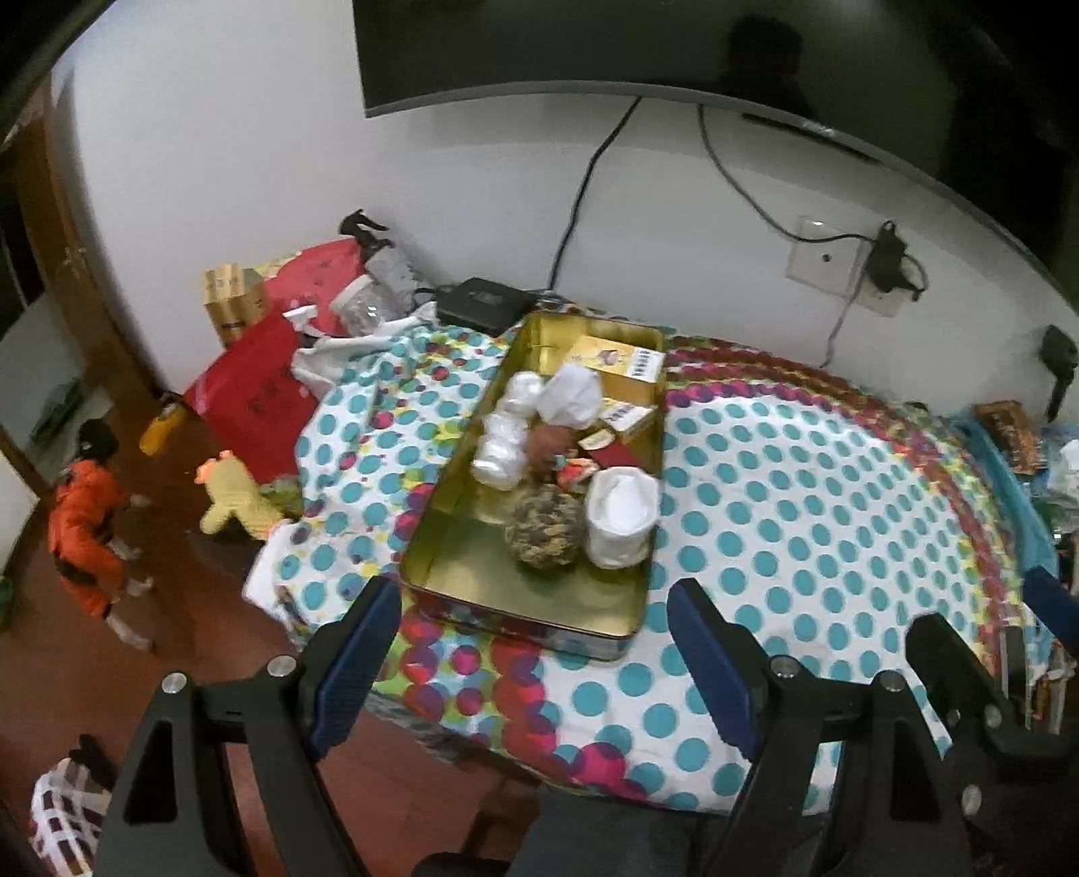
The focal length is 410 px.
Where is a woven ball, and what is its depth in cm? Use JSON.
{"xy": [545, 534], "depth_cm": 26.4}
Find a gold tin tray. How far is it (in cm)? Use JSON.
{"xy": [458, 564], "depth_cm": 30.0}
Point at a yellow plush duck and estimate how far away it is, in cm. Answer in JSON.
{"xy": [226, 479], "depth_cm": 47.3}
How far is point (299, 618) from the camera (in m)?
0.31
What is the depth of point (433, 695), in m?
0.24
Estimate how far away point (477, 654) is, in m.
0.26
